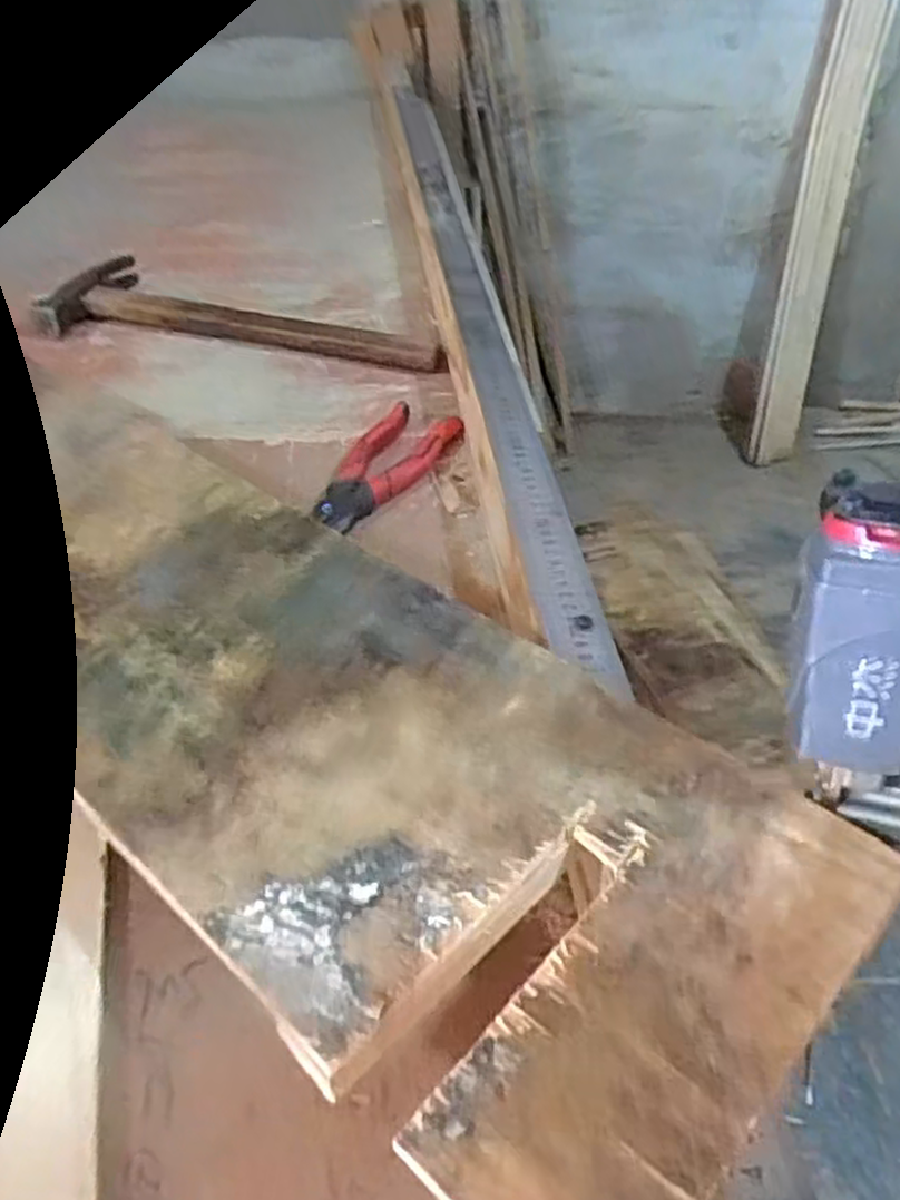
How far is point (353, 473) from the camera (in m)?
0.655
